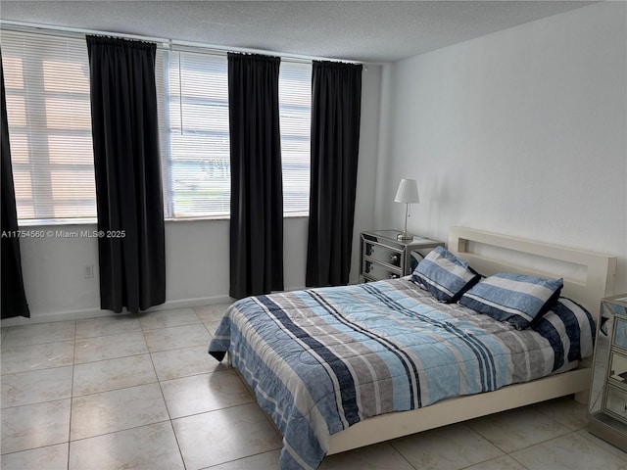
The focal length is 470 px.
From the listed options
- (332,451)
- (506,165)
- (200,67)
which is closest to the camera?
(332,451)

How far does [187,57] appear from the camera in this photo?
4188 mm

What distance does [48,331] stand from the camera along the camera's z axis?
12.6 feet

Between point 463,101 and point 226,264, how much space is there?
2592mm

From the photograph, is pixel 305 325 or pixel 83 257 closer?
pixel 305 325

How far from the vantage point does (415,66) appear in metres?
4.41

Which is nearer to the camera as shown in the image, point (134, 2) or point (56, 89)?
point (134, 2)

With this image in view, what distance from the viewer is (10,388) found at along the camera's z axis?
292 cm

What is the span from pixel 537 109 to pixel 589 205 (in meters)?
0.76

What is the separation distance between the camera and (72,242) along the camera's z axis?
4.01 meters

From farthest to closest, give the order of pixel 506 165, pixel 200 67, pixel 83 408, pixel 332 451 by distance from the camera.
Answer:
1. pixel 200 67
2. pixel 506 165
3. pixel 83 408
4. pixel 332 451

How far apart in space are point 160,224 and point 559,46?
132 inches

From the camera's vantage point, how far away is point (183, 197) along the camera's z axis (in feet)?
14.4

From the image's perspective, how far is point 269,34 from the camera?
373cm

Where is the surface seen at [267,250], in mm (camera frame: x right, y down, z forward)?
(-438, 146, 4559)

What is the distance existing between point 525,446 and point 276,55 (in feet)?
12.1

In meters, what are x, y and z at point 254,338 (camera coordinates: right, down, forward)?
(-0.34, 0.59, 2.72)

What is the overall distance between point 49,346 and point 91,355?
41 cm

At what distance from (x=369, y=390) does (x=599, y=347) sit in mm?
1322

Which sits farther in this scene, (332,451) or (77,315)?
(77,315)

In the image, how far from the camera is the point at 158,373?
3.17 meters

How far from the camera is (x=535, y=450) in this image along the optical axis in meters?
2.41

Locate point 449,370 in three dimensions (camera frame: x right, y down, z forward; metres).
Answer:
(0.69, 0.69, 2.42)
